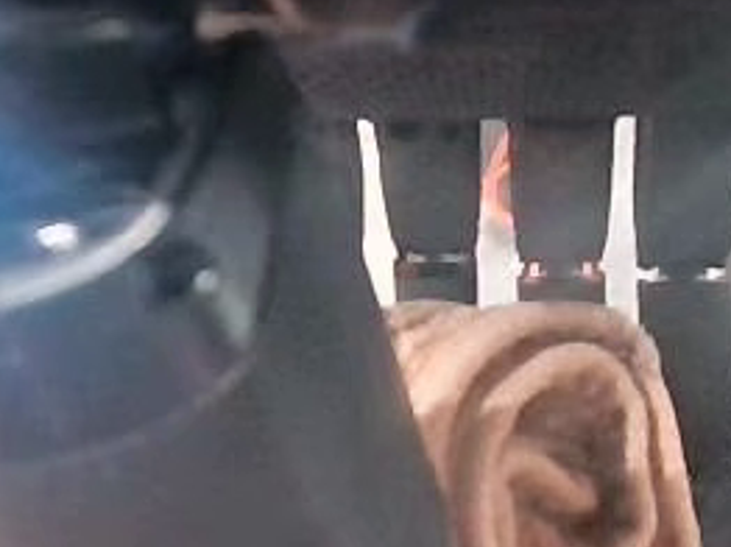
For this image, determine the depth of the surface at column 104, row 238. Give it in mm. No need to be exact. about 51 mm
How far is the surface at column 659, row 68 from where the picture was taken (mm)? No need to be exact. about 66 mm
Let me know the depth of the surface at column 718, row 447. Give it in mm. No need to be exact. about 111 mm
From the camera, how far is the surface at column 509, row 93 (mm)? No need to be exact. about 71 mm
I want to know how far the surface at column 347, row 467 is from the camera. Give it in mm. No need to be exact. about 61 mm
What distance is the surface at column 539, row 93 from the camera at (mm)? No need to be exact. about 71 mm
Between the surface at column 467, row 96 and the surface at column 104, row 238, how far is it (mm)? No need to be exact. about 34 mm
